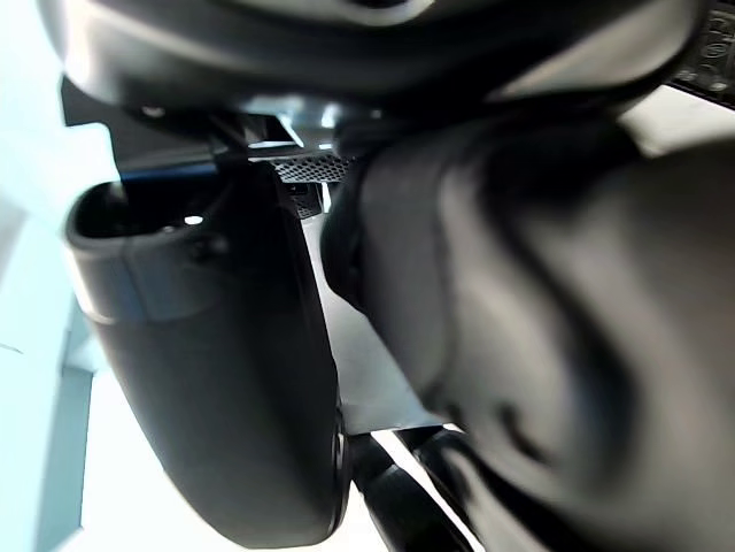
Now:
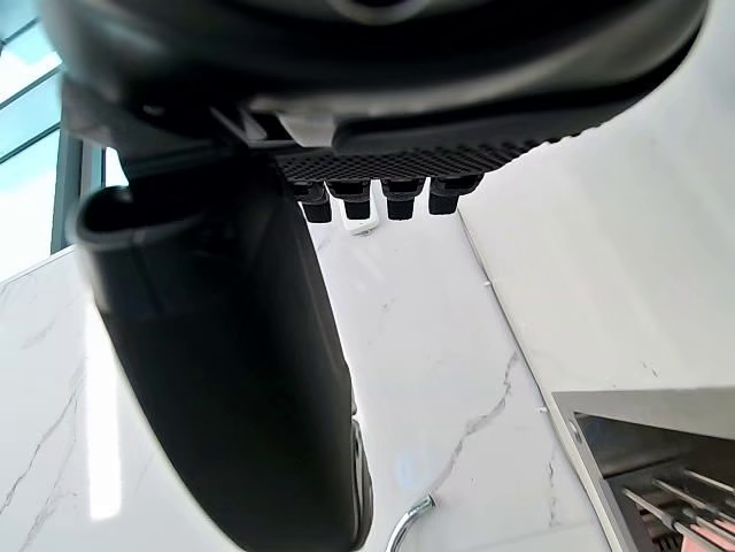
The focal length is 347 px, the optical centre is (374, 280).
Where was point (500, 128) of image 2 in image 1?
on the gripper
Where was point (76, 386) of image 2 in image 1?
out of view
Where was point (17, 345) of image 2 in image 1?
out of view
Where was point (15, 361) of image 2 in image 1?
out of view
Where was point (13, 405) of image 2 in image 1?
out of view
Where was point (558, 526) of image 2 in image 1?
out of view
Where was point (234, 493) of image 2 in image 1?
on the gripper
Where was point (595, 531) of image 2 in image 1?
out of view
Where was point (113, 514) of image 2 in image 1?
out of view
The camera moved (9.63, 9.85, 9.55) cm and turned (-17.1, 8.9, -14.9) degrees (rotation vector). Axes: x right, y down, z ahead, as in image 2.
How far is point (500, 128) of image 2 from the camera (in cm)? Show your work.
Match in image 1: it moves with the camera, so can't triangulate
Depth by eye ≈ 6.3 cm
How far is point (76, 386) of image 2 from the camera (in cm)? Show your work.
Match in image 1: out of view, so can't triangulate
Depth by eye ≈ 73.4 cm
